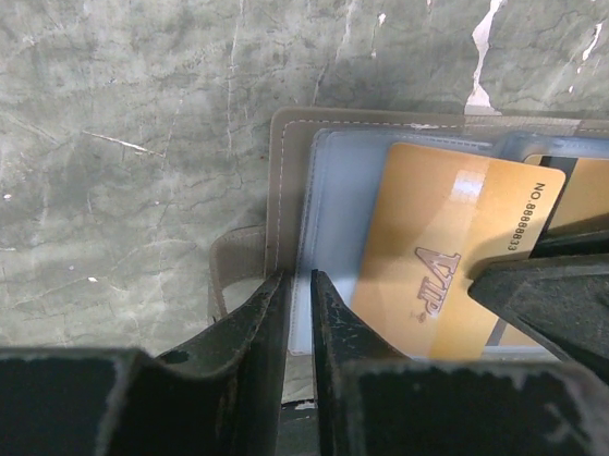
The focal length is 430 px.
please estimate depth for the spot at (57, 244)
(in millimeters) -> approx. 135 millimeters
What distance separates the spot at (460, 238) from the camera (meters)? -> approx. 0.139 meters
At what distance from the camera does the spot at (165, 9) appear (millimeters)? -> approx. 105 millimeters
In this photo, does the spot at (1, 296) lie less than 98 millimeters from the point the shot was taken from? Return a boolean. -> false
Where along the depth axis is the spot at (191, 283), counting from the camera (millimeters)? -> approx. 151 millimeters
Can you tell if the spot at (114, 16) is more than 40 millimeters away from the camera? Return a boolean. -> true
